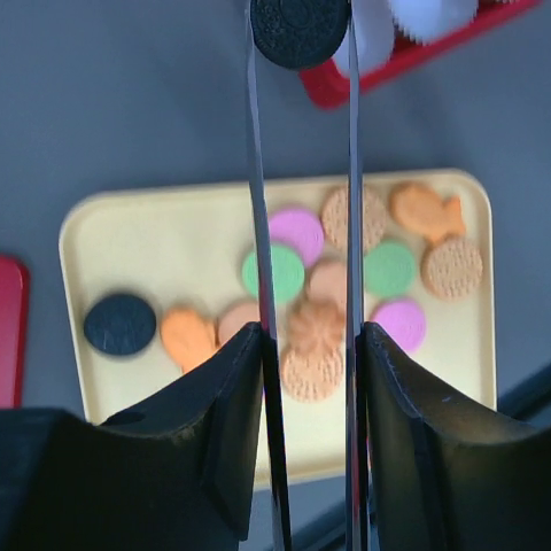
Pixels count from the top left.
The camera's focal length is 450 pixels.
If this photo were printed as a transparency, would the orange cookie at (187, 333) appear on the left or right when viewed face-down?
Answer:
right
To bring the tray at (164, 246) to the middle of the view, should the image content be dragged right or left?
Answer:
right
